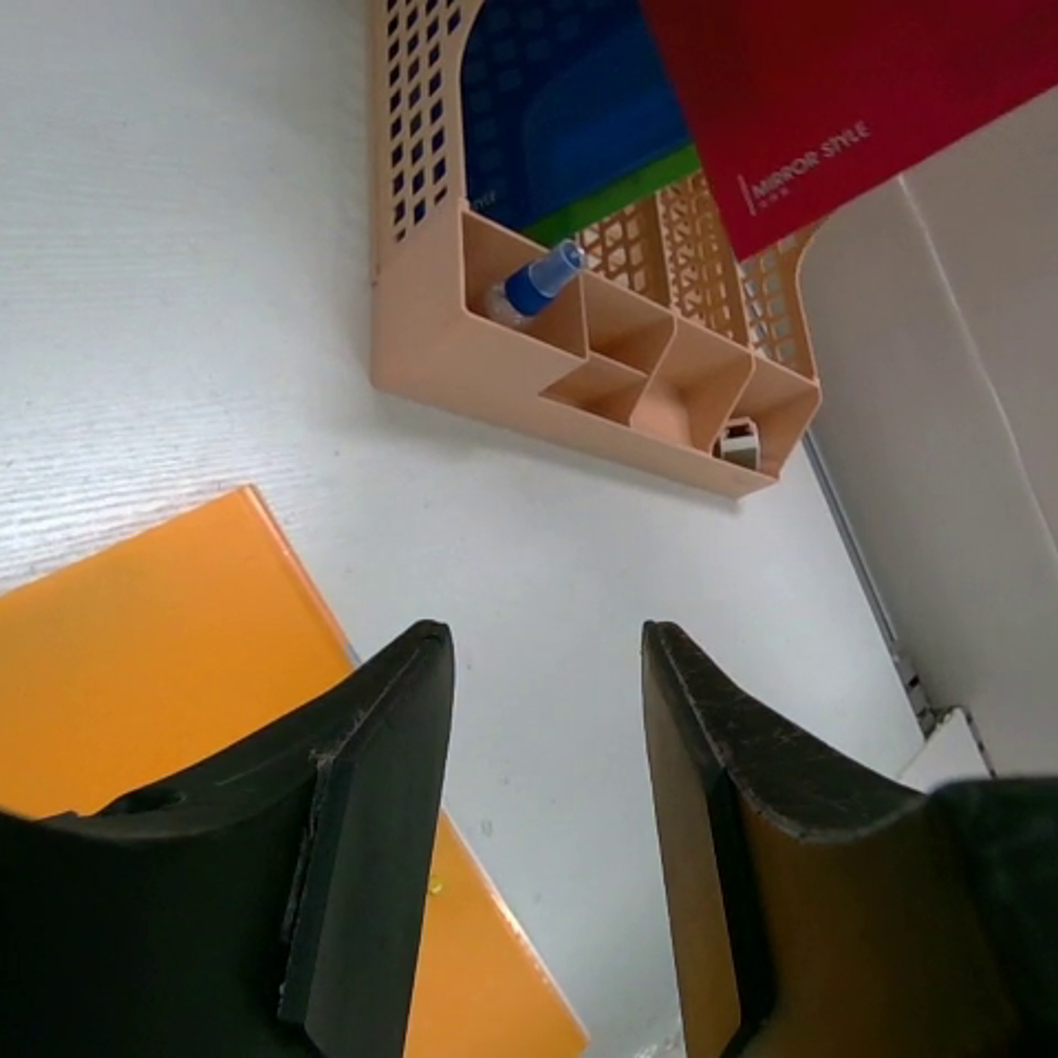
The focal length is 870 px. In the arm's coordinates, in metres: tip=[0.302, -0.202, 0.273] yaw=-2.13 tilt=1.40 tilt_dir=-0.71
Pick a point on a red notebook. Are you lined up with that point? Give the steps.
Red notebook: at (810, 98)
Spot straight below the gripper: (117, 811)
Error right in the picture ≈ 0.151 m
Error up in the picture ≈ 0.281 m
Picture right, in the arm's axes = (cos(yaw), sin(yaw)) = (cos(-2.13), sin(-2.13)) = (-0.531, -0.848)
Picture up, in the arm's axes = (-sin(yaw), cos(yaw)) = (0.848, -0.531)
Move = error right * picture right + error up * picture up = 0.151 * (-0.531, -0.848) + 0.281 * (0.848, -0.531) = (0.158, -0.277) m
New position = tip + move = (0.302, -0.202) + (0.158, -0.277) = (0.460, -0.479) m
Distance to move = sqrt(0.158^2 + (-0.277)^2) = 0.319 m
Lined up (within 0.02 m)? 0.319 >= 0.02, so no
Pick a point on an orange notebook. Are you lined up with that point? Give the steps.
Orange notebook: at (124, 666)
Spot straight below the gripper: (117, 811)
Error right in the picture ≈ -0.010 m
Error up in the picture ≈ 0.052 m
Picture right, in the arm's axes = (cos(yaw), sin(yaw)) = (cos(-2.13), sin(-2.13)) = (-0.531, -0.848)
Picture up, in the arm's axes = (-sin(yaw), cos(yaw)) = (0.848, -0.531)
Move = error right * picture right + error up * picture up = -0.010 * (-0.531, -0.848) + 0.052 * (0.848, -0.531) = (0.049, -0.019) m
New position = tip + move = (0.302, -0.202) + (0.049, -0.019) = (0.351, -0.221) m
Distance to move = sqrt(0.049^2 + (-0.019)^2) = 0.053 m
Lined up (within 0.02 m)? 0.053 >= 0.02, so no
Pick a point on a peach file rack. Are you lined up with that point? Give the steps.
Peach file rack: at (673, 340)
Spot straight below the gripper: (117, 811)
Error right in the picture ≈ 0.237 m
Error up in the picture ≈ 0.293 m
Picture right, in the arm's axes = (cos(yaw), sin(yaw)) = (cos(-2.13), sin(-2.13)) = (-0.531, -0.848)
Picture up, in the arm's axes = (-sin(yaw), cos(yaw)) = (0.848, -0.531)
Move = error right * picture right + error up * picture up = 0.237 * (-0.531, -0.848) + 0.293 * (0.848, -0.531) = (0.123, -0.357) m
New position = tip + move = (0.302, -0.202) + (0.123, -0.357) = (0.425, -0.559) m
Distance to move = sqrt(0.123^2 + (-0.357)^2) = 0.378 m
Lined up (within 0.02 m)? 0.378 >= 0.02, so no
